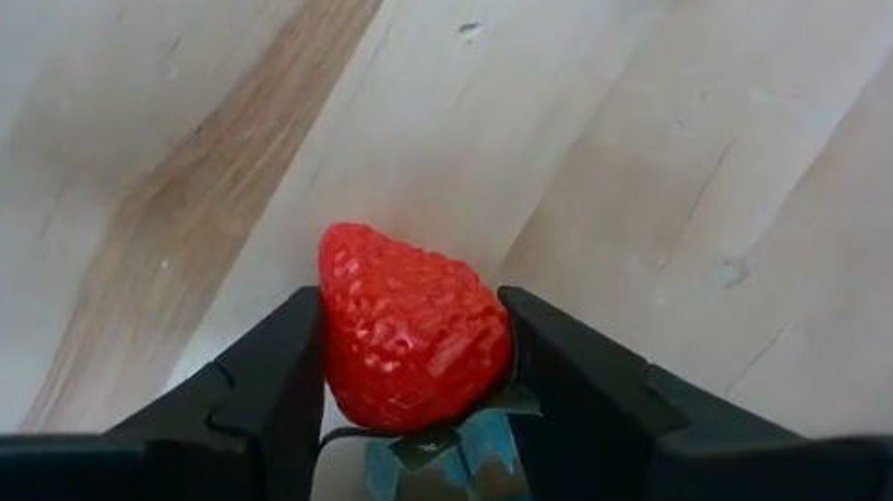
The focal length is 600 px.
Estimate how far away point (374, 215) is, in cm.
11.0
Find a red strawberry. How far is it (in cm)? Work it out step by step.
Position in the image: (418, 322)
Edges: (411, 247), (423, 427)
Size in the image = √((423 − 411)² + (427 − 247)²) = 180 px
Actual size ≈ 2.8 cm
Distance from the camera = focal length × actual size ÷ size in the image = 600 × 2.8 ÷ 180 = 9.3 cm
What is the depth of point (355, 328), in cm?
8.9
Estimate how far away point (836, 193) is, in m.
0.12
